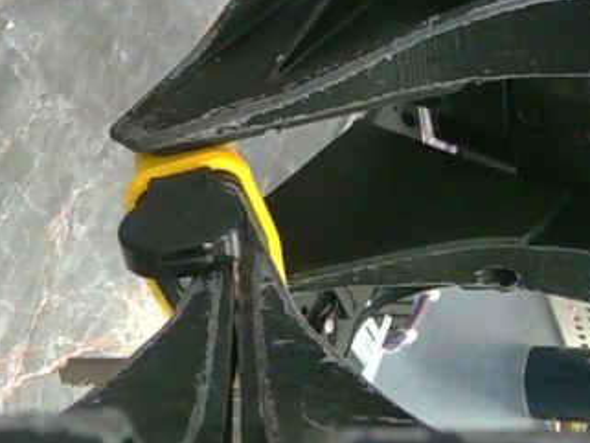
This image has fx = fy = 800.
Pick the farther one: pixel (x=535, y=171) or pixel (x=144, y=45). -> pixel (x=144, y=45)
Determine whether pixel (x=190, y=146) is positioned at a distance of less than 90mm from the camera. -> no
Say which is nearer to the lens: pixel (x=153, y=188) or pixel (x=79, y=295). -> pixel (x=153, y=188)
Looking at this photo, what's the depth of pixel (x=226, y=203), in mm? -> 165mm
